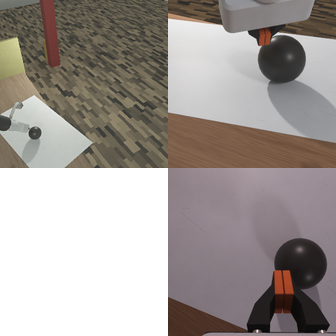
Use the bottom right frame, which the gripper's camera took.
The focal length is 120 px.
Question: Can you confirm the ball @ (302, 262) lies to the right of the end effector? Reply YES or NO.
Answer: YES.

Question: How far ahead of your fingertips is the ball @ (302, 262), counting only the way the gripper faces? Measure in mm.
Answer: 20

